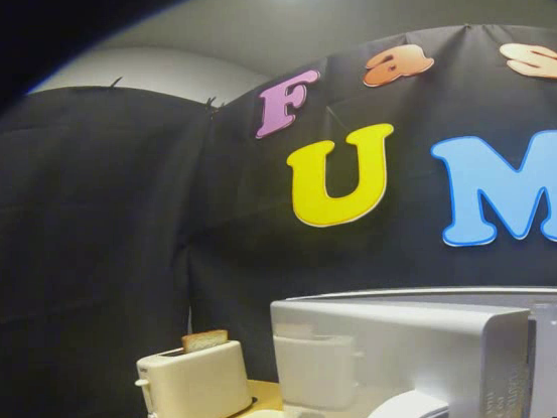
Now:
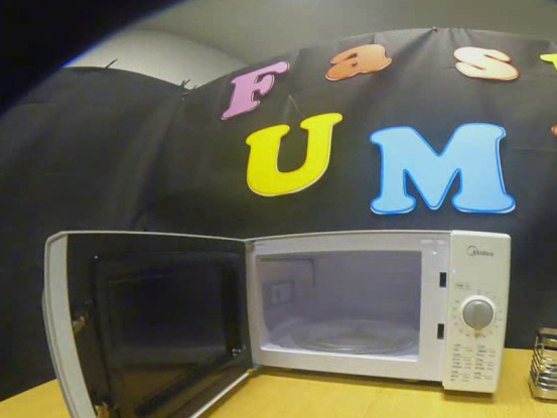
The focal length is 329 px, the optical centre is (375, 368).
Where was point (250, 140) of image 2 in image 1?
[291, 160]
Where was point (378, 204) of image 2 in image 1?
[451, 235]
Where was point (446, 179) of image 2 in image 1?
[531, 201]
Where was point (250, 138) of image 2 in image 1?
[291, 158]
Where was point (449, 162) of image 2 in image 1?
[531, 179]
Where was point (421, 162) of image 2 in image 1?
[497, 180]
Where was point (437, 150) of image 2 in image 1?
[514, 165]
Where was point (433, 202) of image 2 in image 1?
[518, 231]
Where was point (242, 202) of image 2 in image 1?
[290, 235]
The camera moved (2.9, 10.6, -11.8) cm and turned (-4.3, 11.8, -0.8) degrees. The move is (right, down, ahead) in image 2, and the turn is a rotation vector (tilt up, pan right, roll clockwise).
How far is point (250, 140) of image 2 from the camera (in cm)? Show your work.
In image 1: (291, 160)
Lens distortion: too large to triangulate
Depth by eye ≈ 71.5 cm
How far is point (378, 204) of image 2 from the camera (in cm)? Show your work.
In image 1: (451, 235)
Lens distortion: too large to triangulate
Depth by eye ≈ 70.5 cm
